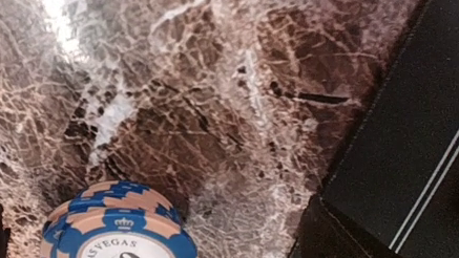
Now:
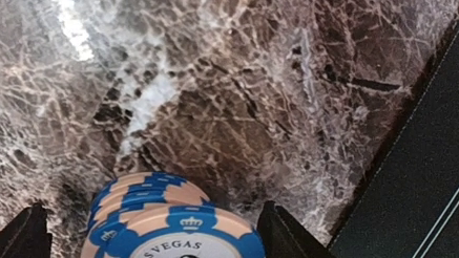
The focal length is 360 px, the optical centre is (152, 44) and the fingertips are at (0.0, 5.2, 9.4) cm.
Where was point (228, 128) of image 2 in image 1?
[183, 141]
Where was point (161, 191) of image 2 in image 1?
[120, 197]
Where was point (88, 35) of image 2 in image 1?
[55, 61]
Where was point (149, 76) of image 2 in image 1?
[109, 96]
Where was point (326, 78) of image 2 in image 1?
[272, 93]
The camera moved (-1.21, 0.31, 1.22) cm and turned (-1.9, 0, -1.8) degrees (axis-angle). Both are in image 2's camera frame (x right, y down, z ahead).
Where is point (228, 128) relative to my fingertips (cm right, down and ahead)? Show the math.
In image 1: (183, 141)
Lens distortion: small
With the camera's turn undone = (183, 141) rotated by (1.9, 0, 1.8) degrees = (180, 129)
Shift in x = 180 - 228 = -48 px
Pixels from centre = 180 - 152 = 28 px
Depth = (focal length * move right - pixels from centre * move ahead) / shift = (360 * (-1.21) - 28 * 1.22) / (-48) = (-435.6 - 34.16) / (-48) = -469.76 / (-48) = 9.8 cm
Right of the camera = (x - centre x) * depth / focal length = (228 - 152) * 9.8 / 360 = 2.1 cm
Down from the camera = (y - centre y) * depth / focal length = (128 - 44) * 9.8 / 360 = 2.3 cm
Offset = (right, down, depth) - fingertips = (2.1, 2.3, 9.8) - (0.0, 5.2, 9.4) = (2.1, -2.9, 0.4) cm
Between the fingers? no
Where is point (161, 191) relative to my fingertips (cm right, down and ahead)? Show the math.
In image 1: (120, 197)
Lens distortion: significant, but it mostly cancels in the depth
With the camera's turn undone = (120, 197) rotated by (1.9, 0, 1.8) degrees = (116, 182)
Shift in x = 116 - 161 = -45 px
Pixels from centre = 116 - 152 = -36 px
Depth = (focal length * move right - pixels from centre * move ahead) / shift = (360 * (-1.21) - (-36) * 1.22) / (-45) = (-435.6 - (-43.92)) / (-45) = -391.68 / (-45) = 8.7 cm
Right of the camera ≈ 0.2 cm
Down from the camera ≈ 3.8 cm
Offset = (right, down, depth) - fingertips = (0.2, 3.8, 8.7) - (0.0, 5.2, 9.4) = (0.2, -1.4, -0.7) cm
Between the fingers? maybe
